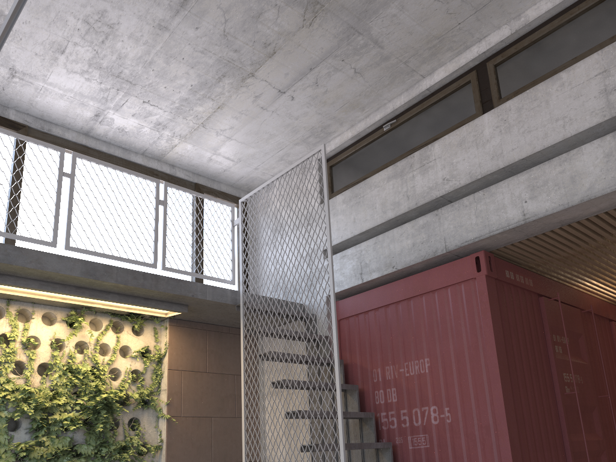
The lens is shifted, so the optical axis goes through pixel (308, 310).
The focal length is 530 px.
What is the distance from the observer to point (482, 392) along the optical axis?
4.46 metres

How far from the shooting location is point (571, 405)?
16.8ft

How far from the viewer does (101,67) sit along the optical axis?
4936 mm

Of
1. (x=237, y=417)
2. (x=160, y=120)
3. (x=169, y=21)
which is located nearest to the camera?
(x=169, y=21)

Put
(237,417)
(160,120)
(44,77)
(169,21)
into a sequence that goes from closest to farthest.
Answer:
1. (169,21)
2. (44,77)
3. (160,120)
4. (237,417)

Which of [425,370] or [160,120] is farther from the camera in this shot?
[160,120]

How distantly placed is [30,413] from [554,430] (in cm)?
471

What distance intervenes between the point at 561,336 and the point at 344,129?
10.7 feet

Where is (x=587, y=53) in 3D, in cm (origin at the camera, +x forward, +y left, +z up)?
(415, -220, 202)

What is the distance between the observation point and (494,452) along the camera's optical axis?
4.31 m

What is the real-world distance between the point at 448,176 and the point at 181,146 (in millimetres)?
3169

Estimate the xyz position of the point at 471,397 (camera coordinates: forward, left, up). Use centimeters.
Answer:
(453, -141, -75)

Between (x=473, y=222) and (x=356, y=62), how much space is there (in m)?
1.92

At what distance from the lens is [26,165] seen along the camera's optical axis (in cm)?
543

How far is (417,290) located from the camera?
5.10 metres

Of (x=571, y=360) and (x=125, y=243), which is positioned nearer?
(x=571, y=360)

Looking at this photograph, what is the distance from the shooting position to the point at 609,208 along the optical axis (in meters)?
4.07

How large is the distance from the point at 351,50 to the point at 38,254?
3299 millimetres

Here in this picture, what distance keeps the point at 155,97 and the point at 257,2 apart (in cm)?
159

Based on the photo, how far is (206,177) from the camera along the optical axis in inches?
273

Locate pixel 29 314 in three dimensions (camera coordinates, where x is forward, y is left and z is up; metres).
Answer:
(5.15, 2.72, -0.04)

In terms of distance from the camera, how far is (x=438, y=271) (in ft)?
16.3
